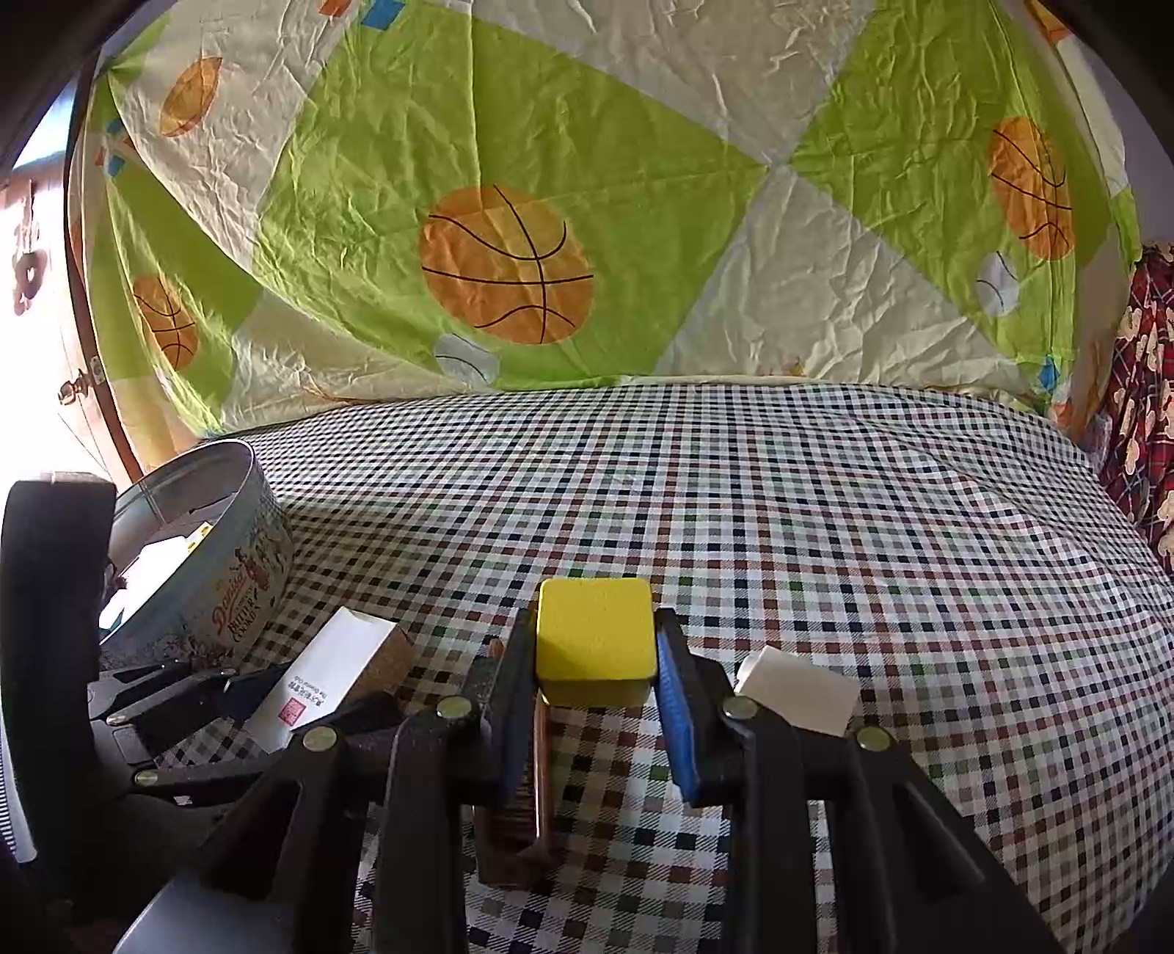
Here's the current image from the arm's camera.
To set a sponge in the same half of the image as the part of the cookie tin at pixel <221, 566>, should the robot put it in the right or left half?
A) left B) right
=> A)
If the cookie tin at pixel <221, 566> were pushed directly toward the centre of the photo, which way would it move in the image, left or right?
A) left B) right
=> B)
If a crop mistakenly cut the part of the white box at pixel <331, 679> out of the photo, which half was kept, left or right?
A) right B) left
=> A)
